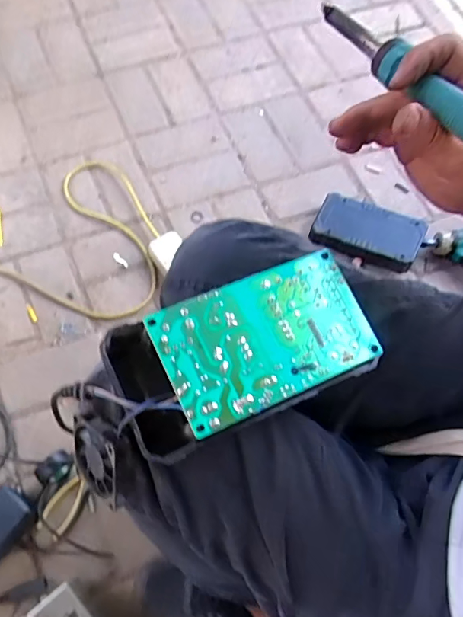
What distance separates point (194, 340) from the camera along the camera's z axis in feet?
0.98

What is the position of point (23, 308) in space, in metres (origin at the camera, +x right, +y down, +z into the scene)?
(-0.377, 0.003, 0.786)

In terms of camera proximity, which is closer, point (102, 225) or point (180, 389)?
point (180, 389)

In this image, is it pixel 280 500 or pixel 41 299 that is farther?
pixel 41 299

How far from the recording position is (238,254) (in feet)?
1.31

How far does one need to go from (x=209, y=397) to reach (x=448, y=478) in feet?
0.71

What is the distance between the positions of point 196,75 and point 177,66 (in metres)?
0.05

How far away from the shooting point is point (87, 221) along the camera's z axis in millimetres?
878

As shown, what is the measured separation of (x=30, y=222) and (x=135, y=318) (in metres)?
0.30

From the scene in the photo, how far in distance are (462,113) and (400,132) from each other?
0.03 metres

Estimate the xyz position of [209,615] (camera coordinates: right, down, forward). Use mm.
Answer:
(-29, 400, 542)

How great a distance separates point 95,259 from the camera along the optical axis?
0.86 m

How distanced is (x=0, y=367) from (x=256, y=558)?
575 millimetres

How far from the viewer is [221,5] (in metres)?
1.16

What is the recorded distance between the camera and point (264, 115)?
3.455 ft

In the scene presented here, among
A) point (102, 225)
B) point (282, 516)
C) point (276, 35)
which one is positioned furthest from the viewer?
point (276, 35)

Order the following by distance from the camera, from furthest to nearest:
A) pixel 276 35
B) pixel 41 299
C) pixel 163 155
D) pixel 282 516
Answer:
pixel 276 35
pixel 163 155
pixel 41 299
pixel 282 516

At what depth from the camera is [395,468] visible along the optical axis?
412mm

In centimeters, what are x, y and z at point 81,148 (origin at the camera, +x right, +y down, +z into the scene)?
(-31.5, -32.0, 95.1)

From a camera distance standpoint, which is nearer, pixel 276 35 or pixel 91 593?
pixel 91 593

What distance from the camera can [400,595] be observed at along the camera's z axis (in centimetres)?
33.7

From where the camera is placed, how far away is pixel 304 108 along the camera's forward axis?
1075 millimetres

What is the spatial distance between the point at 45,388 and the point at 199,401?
53.7 cm
